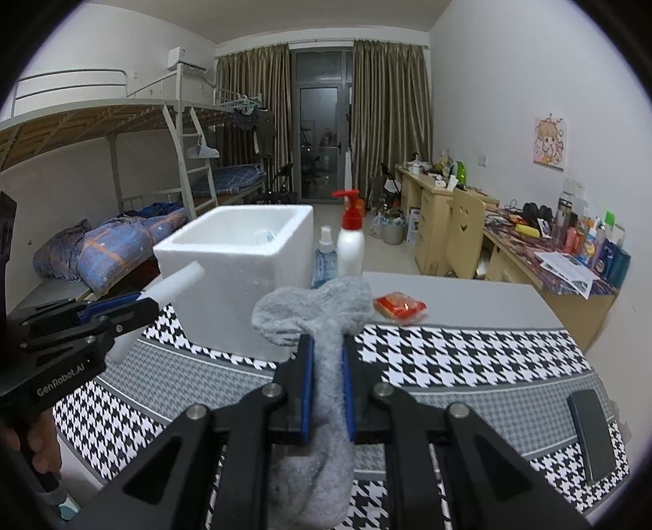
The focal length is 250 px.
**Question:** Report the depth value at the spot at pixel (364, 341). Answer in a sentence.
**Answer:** The spot at pixel (364, 341) has a depth from the camera of 35.5 centimeters.

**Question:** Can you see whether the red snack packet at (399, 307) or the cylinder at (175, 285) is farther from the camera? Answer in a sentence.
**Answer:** Comparing the red snack packet at (399, 307) with the cylinder at (175, 285), the object at greater depth is the red snack packet.

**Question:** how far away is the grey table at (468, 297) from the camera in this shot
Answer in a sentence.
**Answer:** Relative to the camera, the grey table at (468, 297) sits at a depth of 44.6 centimeters.

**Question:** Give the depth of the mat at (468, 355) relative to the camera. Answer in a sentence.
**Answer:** The depth of the mat at (468, 355) is 31.7 centimeters.

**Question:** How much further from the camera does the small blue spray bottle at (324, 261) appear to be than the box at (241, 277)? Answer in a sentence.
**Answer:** Behind the box at (241, 277), at a greater camera distance, sits the small blue spray bottle at (324, 261), by 16.3 centimeters.

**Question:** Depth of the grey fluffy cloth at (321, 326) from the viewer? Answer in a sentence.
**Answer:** The depth of the grey fluffy cloth at (321, 326) is 13.3 centimeters.

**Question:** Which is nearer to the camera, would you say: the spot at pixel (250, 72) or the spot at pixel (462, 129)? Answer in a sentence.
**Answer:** Comparing the spot at pixel (250, 72) with the spot at pixel (462, 129), the nearer to the camera is the spot at pixel (462, 129).

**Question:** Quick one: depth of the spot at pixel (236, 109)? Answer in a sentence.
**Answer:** In camera coordinates, the spot at pixel (236, 109) has a depth of 228.7 centimeters.

